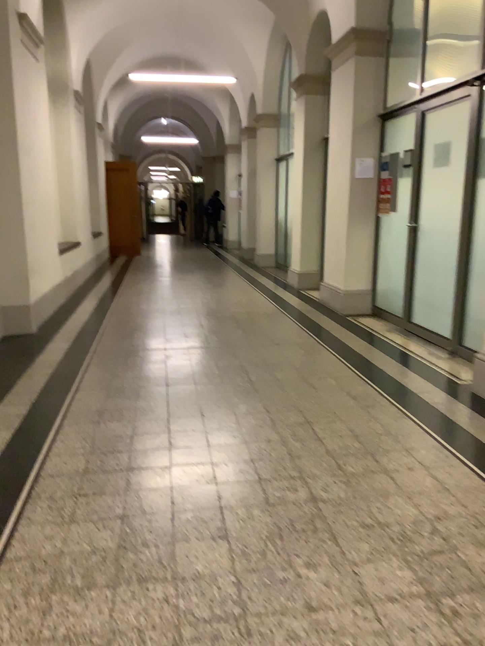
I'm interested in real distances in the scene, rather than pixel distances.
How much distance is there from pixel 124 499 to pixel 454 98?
13.2ft

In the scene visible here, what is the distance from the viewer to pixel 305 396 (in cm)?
354

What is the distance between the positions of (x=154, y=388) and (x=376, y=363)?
1.77m

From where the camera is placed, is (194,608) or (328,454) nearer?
(194,608)

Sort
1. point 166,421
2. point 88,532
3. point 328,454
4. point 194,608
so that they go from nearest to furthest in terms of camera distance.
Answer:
point 194,608 < point 88,532 < point 328,454 < point 166,421

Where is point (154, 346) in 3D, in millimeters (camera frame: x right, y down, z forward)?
(-770, 263, 4719)

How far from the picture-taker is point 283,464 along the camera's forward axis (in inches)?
102

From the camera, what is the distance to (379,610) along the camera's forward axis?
1652 millimetres

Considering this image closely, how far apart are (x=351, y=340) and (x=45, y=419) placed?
2.80 meters

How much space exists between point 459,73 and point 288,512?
3.68 m

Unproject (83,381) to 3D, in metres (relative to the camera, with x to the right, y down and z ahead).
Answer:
(-1.13, 0.47, 3.83)

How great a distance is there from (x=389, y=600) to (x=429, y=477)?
89 centimetres

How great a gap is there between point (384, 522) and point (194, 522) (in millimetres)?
748

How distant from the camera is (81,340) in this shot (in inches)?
193

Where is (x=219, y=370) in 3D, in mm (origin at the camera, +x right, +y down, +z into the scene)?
(-165, 418, 4066)

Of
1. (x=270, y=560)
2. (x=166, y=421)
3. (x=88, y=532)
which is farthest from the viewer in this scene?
(x=166, y=421)

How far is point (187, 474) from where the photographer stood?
250 cm

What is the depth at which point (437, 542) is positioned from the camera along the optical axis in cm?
198

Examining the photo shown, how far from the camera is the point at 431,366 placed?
4.18m

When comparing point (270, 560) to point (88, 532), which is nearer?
point (270, 560)

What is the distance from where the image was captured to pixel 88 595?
5.61ft

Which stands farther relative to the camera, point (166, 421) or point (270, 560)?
point (166, 421)

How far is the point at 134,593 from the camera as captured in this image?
5.66ft
